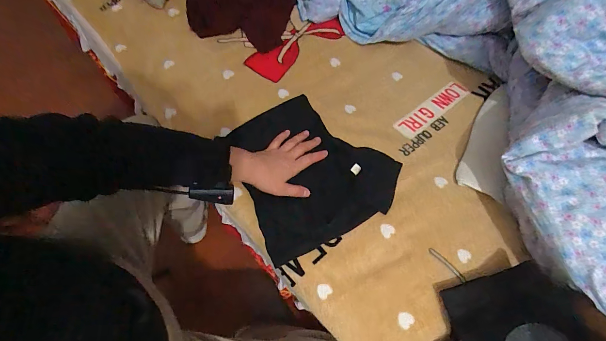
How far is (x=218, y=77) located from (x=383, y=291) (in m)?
0.53

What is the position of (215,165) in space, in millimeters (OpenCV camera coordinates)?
(-136, -8, 465)

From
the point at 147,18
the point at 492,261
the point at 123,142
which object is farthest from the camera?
the point at 147,18

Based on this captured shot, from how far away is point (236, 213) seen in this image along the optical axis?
535 mm

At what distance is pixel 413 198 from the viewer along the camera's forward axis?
53.7 cm

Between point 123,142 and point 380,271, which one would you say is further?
point 380,271

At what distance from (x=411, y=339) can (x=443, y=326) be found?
5.2cm

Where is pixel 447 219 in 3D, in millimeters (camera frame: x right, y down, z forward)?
(254, 86, 527)

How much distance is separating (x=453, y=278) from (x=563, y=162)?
23.0 cm

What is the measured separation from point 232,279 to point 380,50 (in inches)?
30.43

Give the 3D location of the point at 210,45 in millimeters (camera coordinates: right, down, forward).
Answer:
(-188, -255, 612)

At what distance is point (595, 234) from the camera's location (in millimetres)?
383

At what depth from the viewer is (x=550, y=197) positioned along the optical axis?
41.9 centimetres

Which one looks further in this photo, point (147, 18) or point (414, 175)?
point (147, 18)

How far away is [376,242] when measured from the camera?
0.51m

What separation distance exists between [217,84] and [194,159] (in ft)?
0.89

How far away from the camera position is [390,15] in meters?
0.59

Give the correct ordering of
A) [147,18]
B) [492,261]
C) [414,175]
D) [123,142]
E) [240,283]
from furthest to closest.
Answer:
[240,283] → [147,18] → [414,175] → [492,261] → [123,142]

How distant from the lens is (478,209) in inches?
21.04

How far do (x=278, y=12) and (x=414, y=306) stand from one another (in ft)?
1.90

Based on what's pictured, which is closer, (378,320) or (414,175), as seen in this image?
(378,320)

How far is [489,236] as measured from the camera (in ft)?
1.69

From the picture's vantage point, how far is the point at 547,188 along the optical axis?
1.390ft
